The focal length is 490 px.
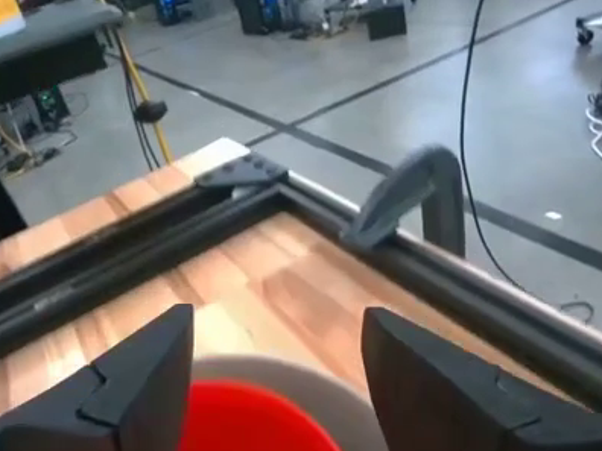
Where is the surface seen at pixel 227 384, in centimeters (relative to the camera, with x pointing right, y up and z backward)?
(-2.6, -5.6, -16.9)

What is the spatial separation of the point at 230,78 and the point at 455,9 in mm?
1834

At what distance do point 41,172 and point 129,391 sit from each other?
3.329m

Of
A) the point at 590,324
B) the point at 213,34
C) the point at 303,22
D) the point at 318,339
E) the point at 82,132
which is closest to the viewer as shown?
the point at 318,339

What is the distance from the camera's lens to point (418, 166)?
32.4 centimetres

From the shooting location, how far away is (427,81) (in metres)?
2.961

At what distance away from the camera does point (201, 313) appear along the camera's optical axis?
1.009 feet

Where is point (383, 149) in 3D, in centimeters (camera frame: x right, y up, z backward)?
(37.1, 34.8, -235.3)

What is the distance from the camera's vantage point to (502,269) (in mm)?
1554

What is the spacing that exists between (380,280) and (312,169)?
2.048 m

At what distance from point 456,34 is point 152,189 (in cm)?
354.9

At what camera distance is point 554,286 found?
1.461 metres

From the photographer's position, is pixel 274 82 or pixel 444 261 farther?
pixel 274 82

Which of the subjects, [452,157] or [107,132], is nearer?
[452,157]

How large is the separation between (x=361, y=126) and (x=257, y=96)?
1006 millimetres

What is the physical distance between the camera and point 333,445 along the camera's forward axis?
148 millimetres

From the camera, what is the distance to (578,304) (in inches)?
54.89

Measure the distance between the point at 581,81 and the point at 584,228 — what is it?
3.997 feet

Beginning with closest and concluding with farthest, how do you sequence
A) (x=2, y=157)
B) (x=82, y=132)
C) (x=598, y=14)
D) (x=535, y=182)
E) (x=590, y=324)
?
(x=590, y=324), (x=535, y=182), (x=598, y=14), (x=2, y=157), (x=82, y=132)

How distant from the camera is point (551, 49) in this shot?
9.671 ft

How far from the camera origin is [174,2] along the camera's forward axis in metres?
5.357

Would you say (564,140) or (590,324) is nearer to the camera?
(590,324)

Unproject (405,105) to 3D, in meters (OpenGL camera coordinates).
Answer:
(0.541, 0.637, -2.736)
